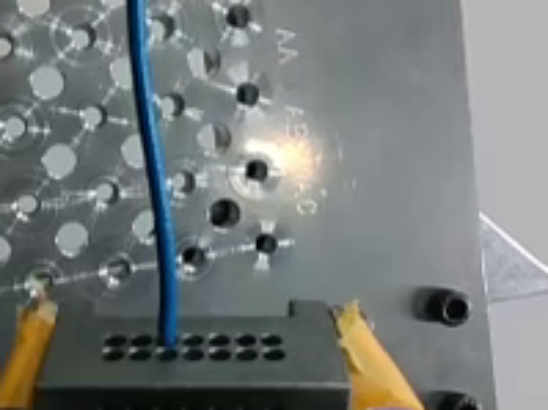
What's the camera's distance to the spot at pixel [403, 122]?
22.9 cm.

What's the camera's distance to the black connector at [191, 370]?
10.6 cm.

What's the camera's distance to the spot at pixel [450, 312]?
23.7 cm.

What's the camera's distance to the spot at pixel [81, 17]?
20.1 cm.

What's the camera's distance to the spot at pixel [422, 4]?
22.7 cm.

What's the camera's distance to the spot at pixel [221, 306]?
21.9 cm.

